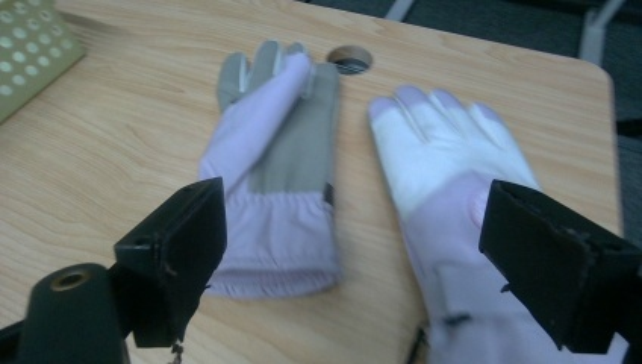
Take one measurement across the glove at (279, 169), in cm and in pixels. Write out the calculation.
Actual span ≈ 9.8 cm
Opposite edges: (200, 170), (332, 169)
Span in the image = √((332 - 200)² + (170 - 169)²) = 132 px
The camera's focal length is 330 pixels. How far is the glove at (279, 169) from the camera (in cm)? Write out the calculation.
Distance from the camera = focal length · actual span / span in the image = 330 · 9.8 / 132 = 24.5 cm
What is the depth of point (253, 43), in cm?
37.5
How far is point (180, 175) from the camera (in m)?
0.279
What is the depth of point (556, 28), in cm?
134.0
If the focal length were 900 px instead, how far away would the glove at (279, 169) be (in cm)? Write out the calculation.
Distance from the camera = focal length · actual span / span in the image = 900 · 9.8 / 132 = 66.8 cm
